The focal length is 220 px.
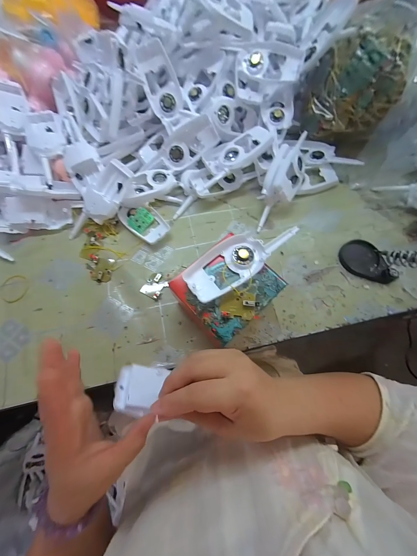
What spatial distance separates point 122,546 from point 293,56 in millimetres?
705

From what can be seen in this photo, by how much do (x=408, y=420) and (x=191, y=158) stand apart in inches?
19.40

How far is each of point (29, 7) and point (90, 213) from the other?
1.611 ft

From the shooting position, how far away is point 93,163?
0.402 metres

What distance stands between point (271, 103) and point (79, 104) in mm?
376

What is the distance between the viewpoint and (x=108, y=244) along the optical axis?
1.343ft

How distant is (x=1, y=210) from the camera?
1.292ft

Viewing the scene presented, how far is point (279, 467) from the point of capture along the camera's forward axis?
204mm

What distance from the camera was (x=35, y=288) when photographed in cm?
38.9

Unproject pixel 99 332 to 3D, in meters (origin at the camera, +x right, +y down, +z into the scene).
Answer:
(-0.177, 0.089, 0.358)

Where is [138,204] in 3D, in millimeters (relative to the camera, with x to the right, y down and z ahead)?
(-133, -140, 419)

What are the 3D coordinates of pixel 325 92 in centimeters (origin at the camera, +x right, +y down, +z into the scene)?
(21.8, -34.8, 41.3)

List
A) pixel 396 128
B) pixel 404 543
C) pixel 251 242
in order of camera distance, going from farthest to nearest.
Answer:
pixel 396 128, pixel 251 242, pixel 404 543

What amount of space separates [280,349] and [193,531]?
0.833 m

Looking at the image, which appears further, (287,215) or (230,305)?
(287,215)

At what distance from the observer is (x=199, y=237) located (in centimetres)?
41.8

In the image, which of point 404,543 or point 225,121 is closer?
point 404,543

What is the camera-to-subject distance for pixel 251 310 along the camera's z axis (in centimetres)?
27.2

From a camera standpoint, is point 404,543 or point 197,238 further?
point 197,238

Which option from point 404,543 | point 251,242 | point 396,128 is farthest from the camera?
point 396,128

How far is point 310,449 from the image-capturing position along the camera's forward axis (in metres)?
0.220

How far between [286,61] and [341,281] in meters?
0.404

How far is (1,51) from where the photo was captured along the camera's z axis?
1.411ft
